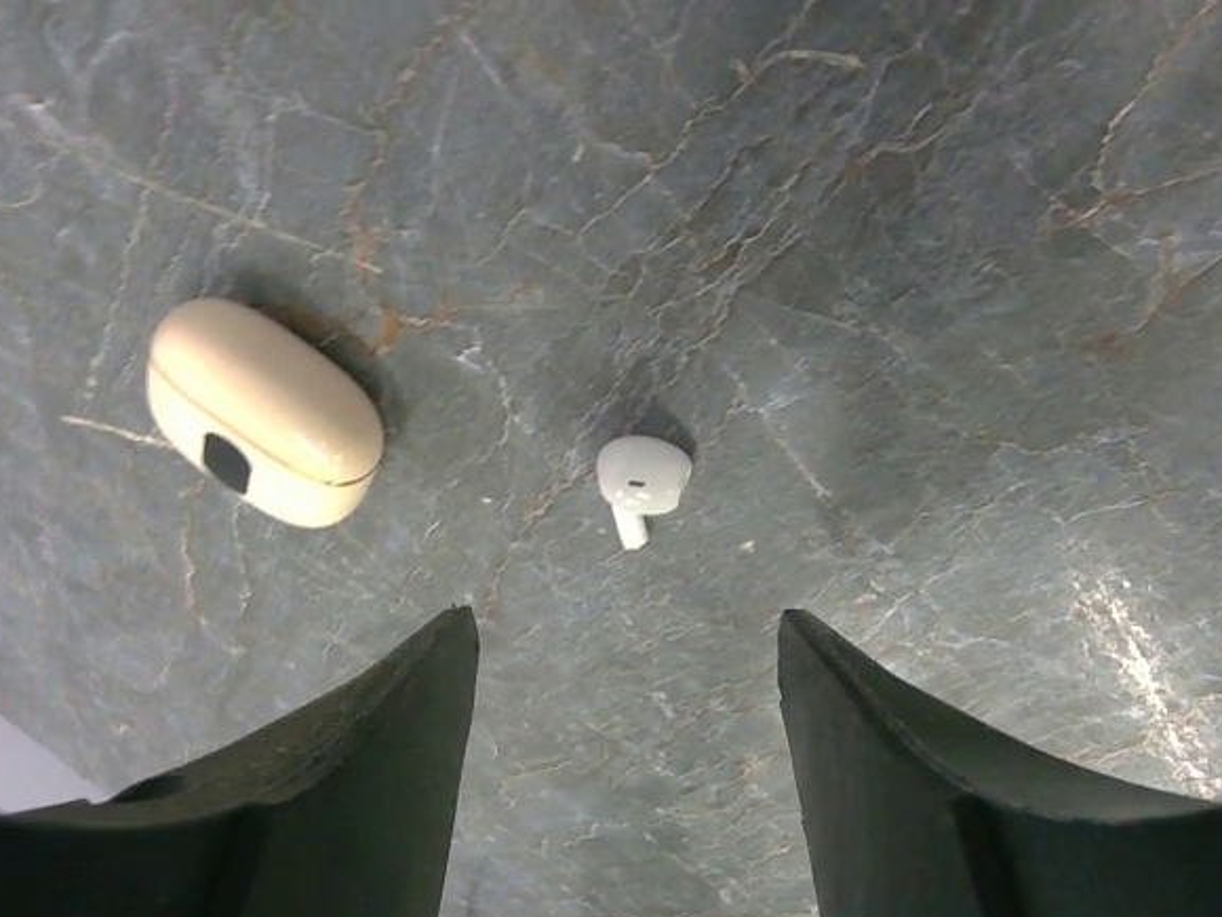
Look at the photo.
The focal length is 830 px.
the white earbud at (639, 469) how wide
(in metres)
0.017 metres
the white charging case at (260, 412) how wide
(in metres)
0.052 metres
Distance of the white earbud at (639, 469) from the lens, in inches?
6.1 inches
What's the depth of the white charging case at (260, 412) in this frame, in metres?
0.167 metres
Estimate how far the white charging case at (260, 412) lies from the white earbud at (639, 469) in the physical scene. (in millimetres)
79 millimetres
